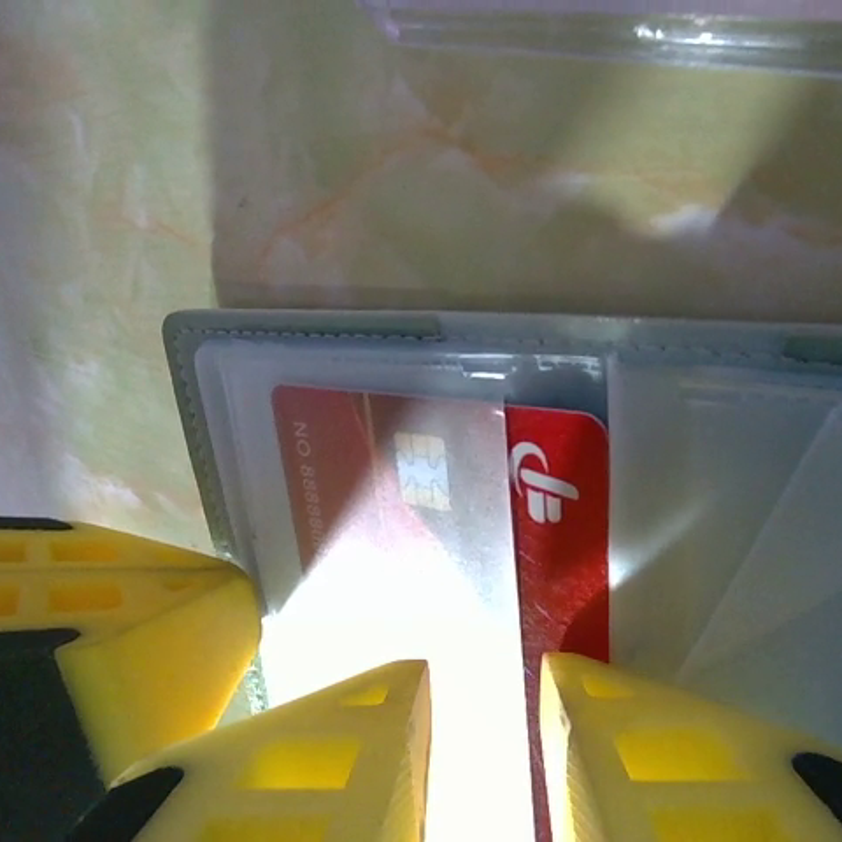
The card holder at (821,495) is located 0.051 m from the end effector's fingertips.
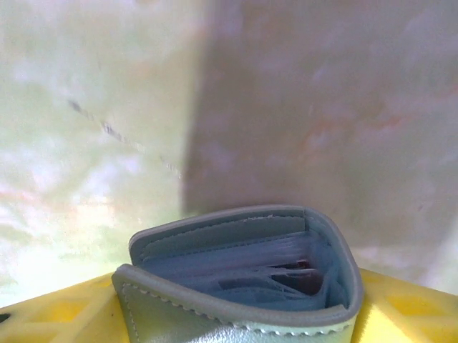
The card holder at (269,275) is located 0.014 m from the end effector's fingertips.
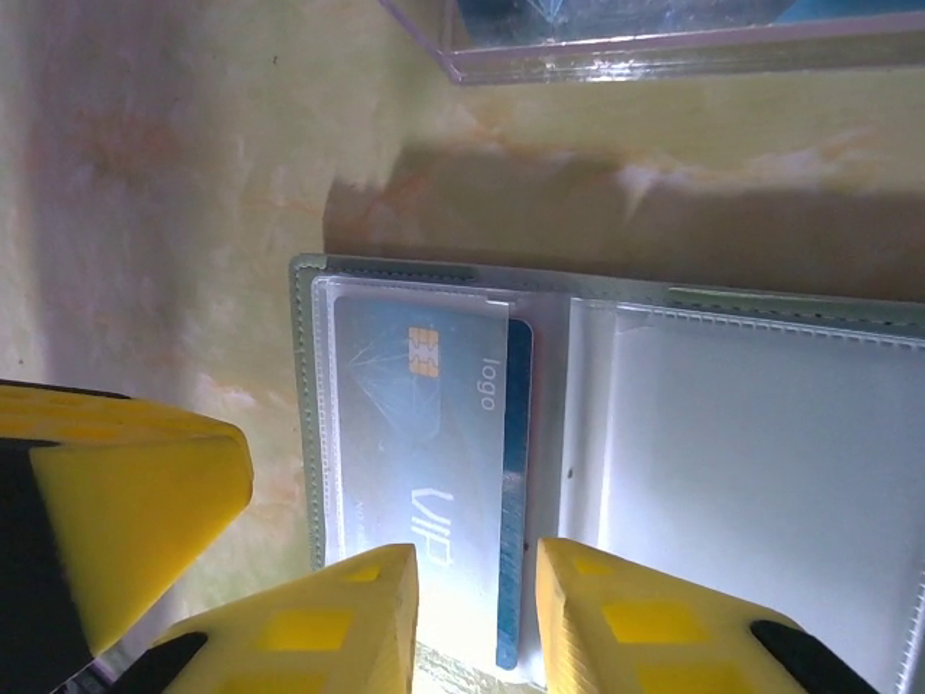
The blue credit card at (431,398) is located 0.044 m from the end effector's fingertips.
